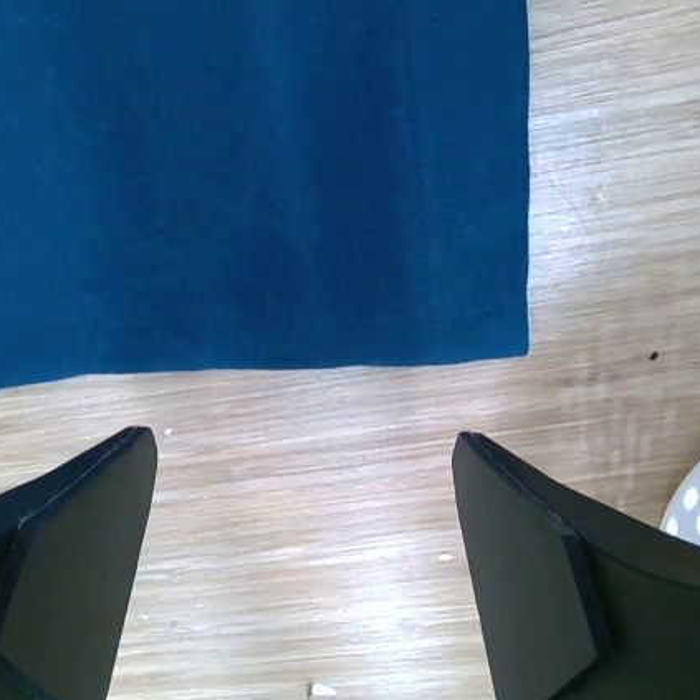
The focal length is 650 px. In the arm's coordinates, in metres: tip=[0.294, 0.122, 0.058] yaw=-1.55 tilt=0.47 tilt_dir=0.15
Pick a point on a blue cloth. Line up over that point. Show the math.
Blue cloth: pixel (50, 176)
Spot straight below the gripper: (313, 367)
Error right in the picture ≈ -0.070 m
Error up in the picture ≈ 0.054 m
Picture right, in the arm's axes = (cos(yaw), sin(yaw)) = (cos(-1.55), sin(-1.55)) = (0.021, -1.000)
Picture up, in the arm's axes = (-sin(yaw), cos(yaw)) = (1.000, 0.021)
Move = error right × picture right + error up × picture up = -0.070 × (0.021, -1.000) + 0.054 × (1.000, 0.021) = (0.053, 0.071) m
Goal = tip + move = (0.294, 0.122) + (0.053, 0.071) = (0.347, 0.193) m
Length of the move = √(0.053² + 0.071²) = 0.089 m
Lined up before the move (within 0.02 m)? 0.089 ≥ 0.02, so no
